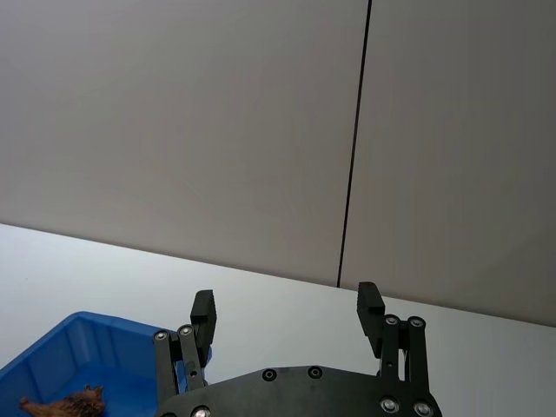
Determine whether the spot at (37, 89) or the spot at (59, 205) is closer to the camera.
The spot at (37, 89).
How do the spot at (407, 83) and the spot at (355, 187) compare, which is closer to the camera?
The spot at (407, 83).
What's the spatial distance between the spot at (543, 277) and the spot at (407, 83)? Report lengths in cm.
Roughly 32.8 cm.
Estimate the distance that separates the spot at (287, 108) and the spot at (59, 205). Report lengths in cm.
Roughly 54.8 cm.
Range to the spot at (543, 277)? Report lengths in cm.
Roughly 47.0 cm.
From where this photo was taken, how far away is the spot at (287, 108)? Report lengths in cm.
Roughly 49.8 cm.
